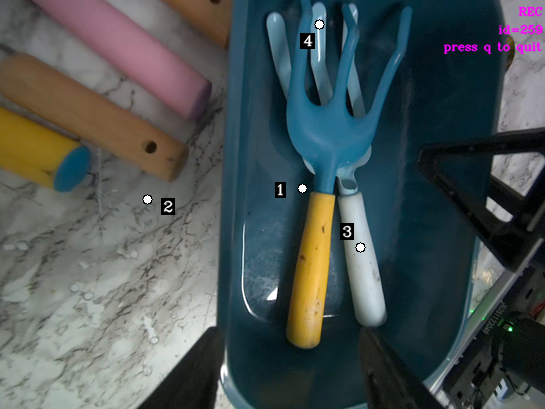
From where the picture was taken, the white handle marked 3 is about 15.7cm away.
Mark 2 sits 14.1cm from the camera.
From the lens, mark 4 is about 14.4cm away.
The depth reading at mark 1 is 16.2cm.
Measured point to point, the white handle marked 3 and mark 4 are 13.9cm apart.
